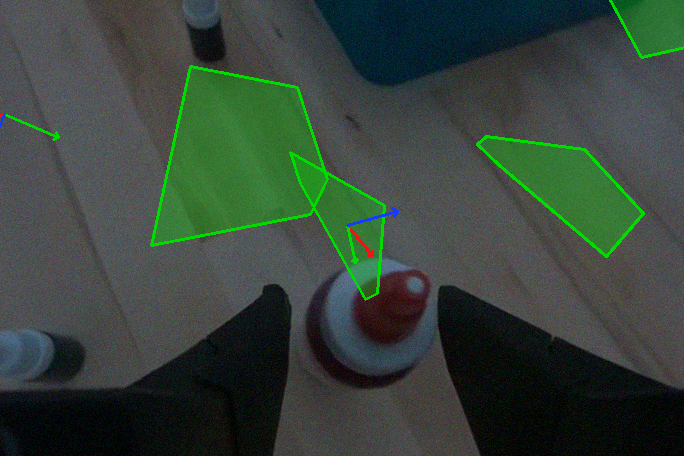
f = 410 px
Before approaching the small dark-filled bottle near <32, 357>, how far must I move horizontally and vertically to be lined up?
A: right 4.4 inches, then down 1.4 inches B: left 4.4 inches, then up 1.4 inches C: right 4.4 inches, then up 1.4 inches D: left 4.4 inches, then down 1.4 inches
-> D
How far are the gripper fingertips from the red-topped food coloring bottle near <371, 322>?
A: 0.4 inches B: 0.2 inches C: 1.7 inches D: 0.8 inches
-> D
